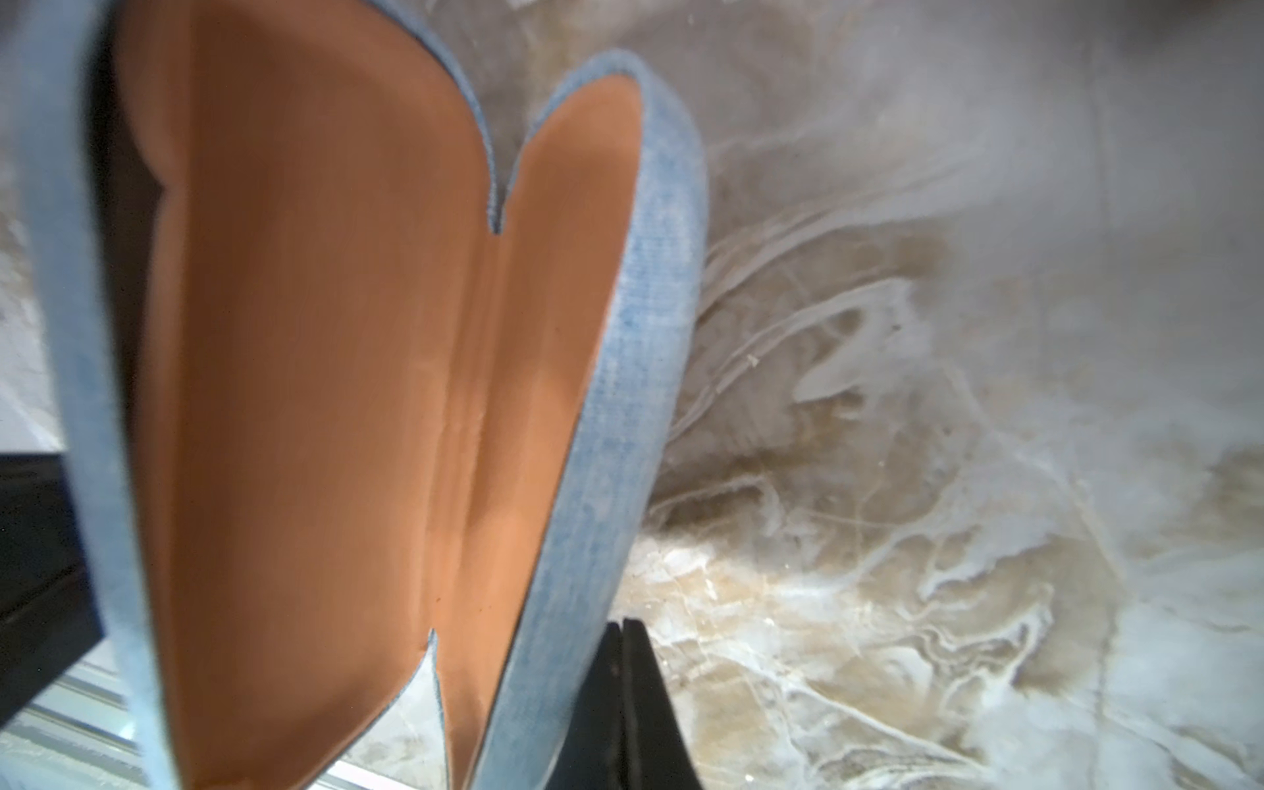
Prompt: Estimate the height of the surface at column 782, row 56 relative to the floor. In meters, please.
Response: Its height is 0.000 metres.

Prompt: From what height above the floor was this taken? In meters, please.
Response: The camera is at 0.098 metres.

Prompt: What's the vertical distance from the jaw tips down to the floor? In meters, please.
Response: The tips are 0.027 metres up.

